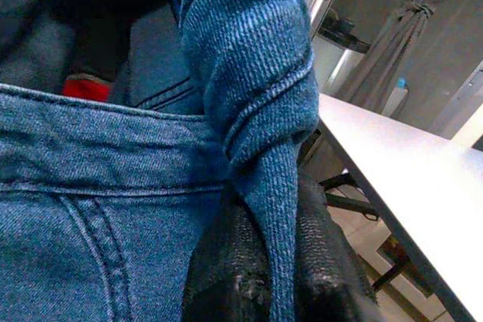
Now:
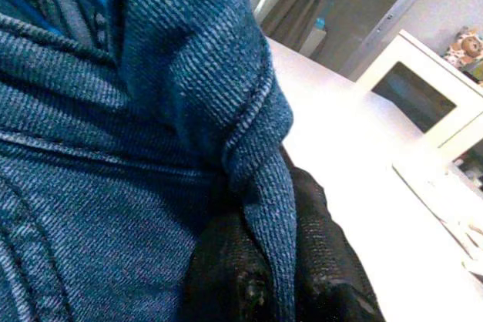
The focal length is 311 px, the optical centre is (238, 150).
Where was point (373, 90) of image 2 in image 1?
[473, 146]
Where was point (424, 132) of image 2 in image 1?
out of view
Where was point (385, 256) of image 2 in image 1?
out of view
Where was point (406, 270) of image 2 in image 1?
out of view
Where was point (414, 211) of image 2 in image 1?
out of view
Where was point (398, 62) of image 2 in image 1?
out of view
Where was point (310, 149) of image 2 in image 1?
[415, 211]
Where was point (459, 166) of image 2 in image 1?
out of view
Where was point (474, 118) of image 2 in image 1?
out of view
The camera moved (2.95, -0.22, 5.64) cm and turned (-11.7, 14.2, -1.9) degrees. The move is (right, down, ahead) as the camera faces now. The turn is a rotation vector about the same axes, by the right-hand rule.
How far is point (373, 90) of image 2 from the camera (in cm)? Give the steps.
Match in image 1: (473, 146)
Lens distortion: small
Without the rotation = (473, 146) rotated by (11.7, -14.2, 1.9) degrees = (373, 92)
Disparity in y = 92 - 90 = 2 px, too small to triangulate
Estimated depth ≈ 111.4 cm
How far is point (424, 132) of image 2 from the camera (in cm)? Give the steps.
Match in image 1: out of view, so can't triangulate
Estimated depth ≈ 105.3 cm
